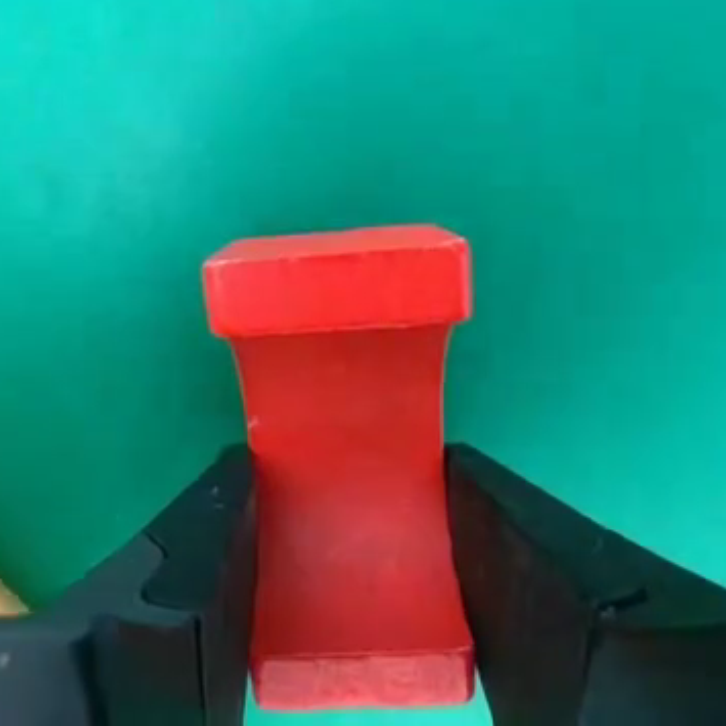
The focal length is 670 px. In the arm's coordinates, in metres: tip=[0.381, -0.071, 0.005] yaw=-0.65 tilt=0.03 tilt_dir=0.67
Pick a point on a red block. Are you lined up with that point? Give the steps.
Red block: at (338, 461)
Going straight down, the gripper lands at: (346, 479)
Error right in the image ~ -0.002 m
Error up in the image ~ 0.008 m
Image right, in the arm's axes = (cos(yaw), sin(yaw)) = (cos(-0.65), sin(-0.65)) = (0.796, -0.605)
Image up, in the arm's axes = (-sin(yaw), cos(yaw)) = (0.605, 0.796)
Move = error right * image right + error up * image up = -0.002 * (0.796, -0.605) + 0.008 * (0.605, 0.796) = (0.003, 0.008) m
Target = tip + move = (0.381, -0.071) + (0.003, 0.008) = (0.384, -0.063) m
Length of the move = sqrt(0.003**2 + 0.008**2) = 0.009 m
Lined up (within 0.02 m)? 0.009 < 0.02, so yes
